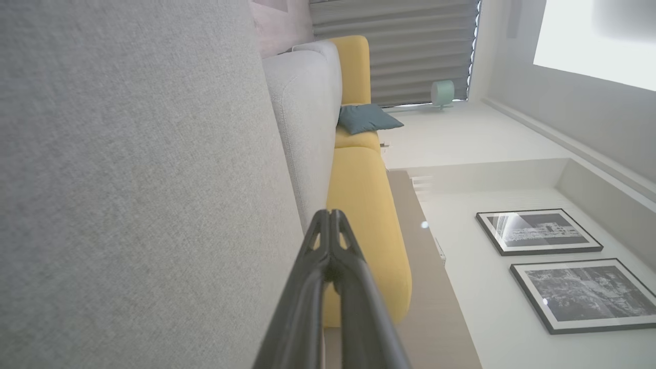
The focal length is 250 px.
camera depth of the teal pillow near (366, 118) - 195.1 cm
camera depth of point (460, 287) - 139.5 cm
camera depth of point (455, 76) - 341.9 cm
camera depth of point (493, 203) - 199.1 cm
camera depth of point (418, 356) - 88.2 cm
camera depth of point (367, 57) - 266.1 cm
